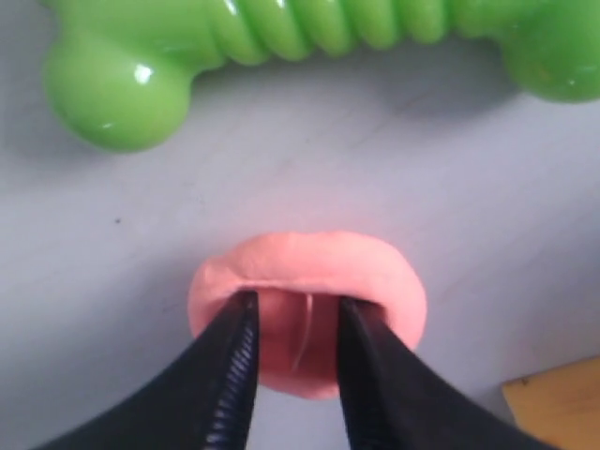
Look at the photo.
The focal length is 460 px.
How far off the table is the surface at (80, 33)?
roughly 0.027 m

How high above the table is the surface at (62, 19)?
roughly 0.026 m

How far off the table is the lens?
roughly 0.123 m

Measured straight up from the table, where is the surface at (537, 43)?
roughly 0.021 m

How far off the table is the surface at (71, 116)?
roughly 0.026 m

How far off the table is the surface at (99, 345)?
roughly 0.000 m

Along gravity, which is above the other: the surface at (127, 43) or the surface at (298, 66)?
the surface at (127, 43)

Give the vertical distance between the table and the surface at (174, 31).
roughly 0.025 m

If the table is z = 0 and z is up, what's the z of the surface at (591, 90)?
roughly 0.022 m

